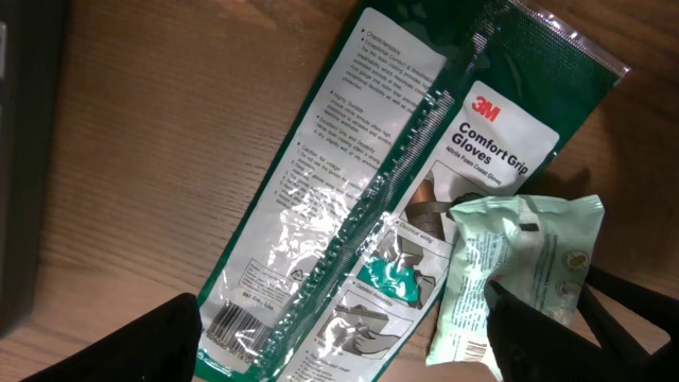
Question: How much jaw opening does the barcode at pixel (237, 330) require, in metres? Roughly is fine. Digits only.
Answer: 0.04

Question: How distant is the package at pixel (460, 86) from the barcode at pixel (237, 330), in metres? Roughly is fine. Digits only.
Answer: 0.21

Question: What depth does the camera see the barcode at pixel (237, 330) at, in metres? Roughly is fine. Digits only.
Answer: 0.24

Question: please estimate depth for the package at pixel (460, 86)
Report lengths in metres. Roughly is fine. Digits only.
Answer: 0.18

